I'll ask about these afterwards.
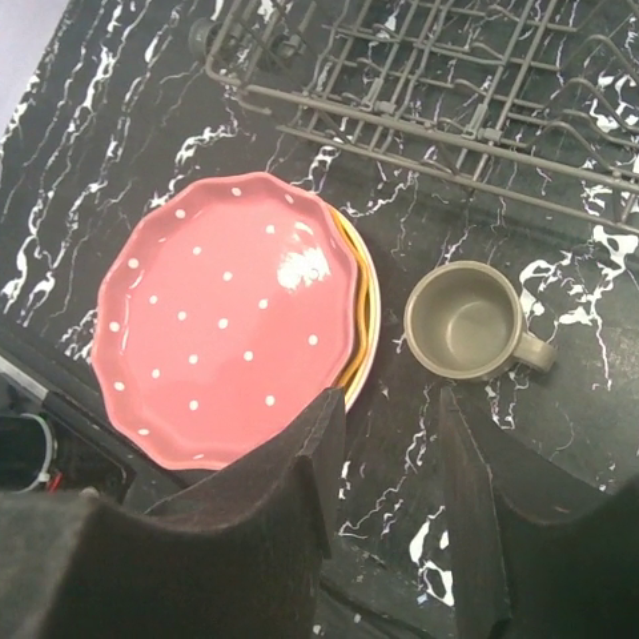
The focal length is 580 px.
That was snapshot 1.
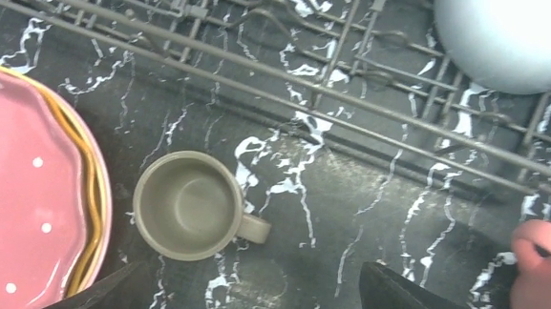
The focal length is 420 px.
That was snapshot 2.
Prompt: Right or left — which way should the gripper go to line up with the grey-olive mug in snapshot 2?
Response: Left.

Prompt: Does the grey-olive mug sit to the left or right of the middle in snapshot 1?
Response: Right.

